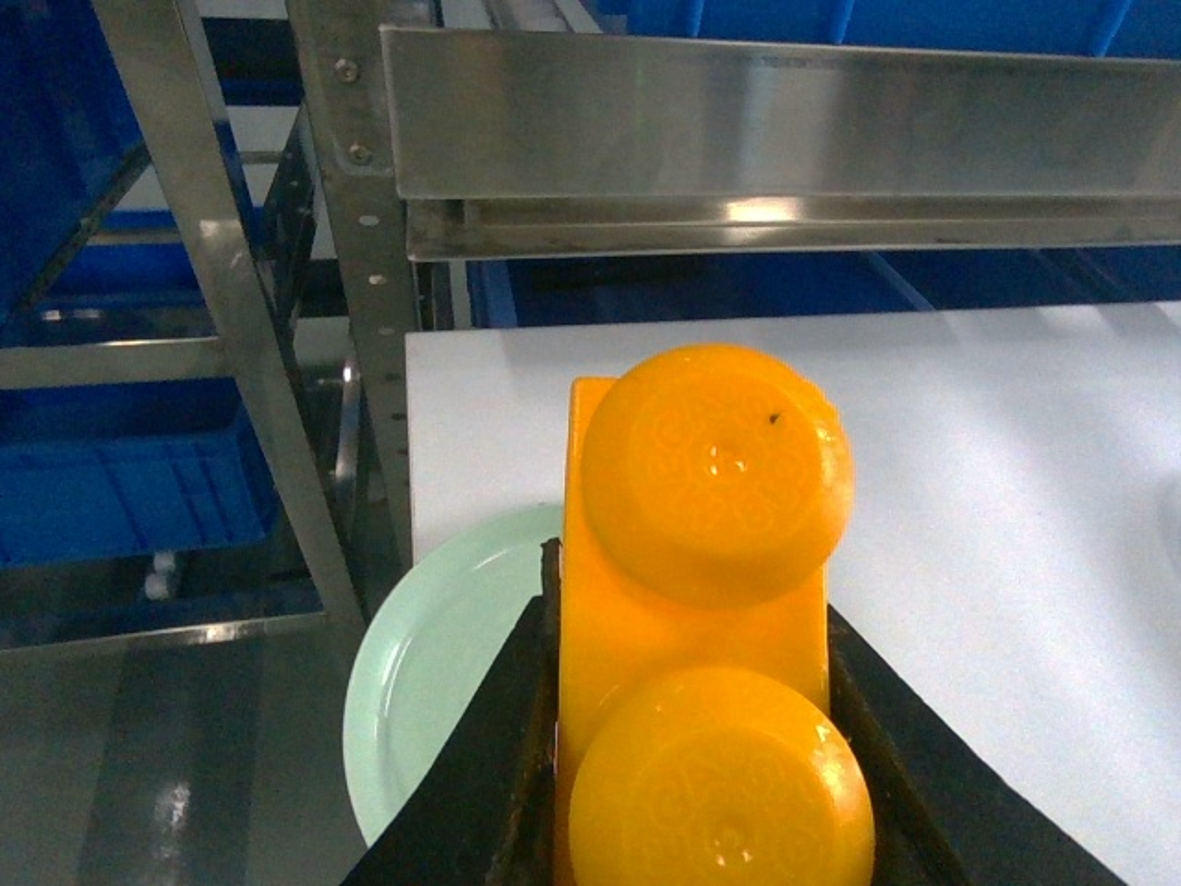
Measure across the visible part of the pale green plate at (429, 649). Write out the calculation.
True span ≈ 13.1 cm
Edges: (347, 781), (516, 510)
Span in the image = sqrt((516 - 347)^2 + (781 - 510)^2) = 319 px
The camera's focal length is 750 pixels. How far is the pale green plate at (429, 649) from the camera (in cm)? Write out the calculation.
Depth = focal length * true span / span in the image = 750 * 13.1 / 319 = 30.8 cm
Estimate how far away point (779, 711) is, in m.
0.067
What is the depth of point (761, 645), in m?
0.077
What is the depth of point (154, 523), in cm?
79.2
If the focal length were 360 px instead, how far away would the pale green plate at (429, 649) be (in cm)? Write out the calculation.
Depth = focal length * true span / span in the image = 360 * 13.1 / 319 = 14.8 cm
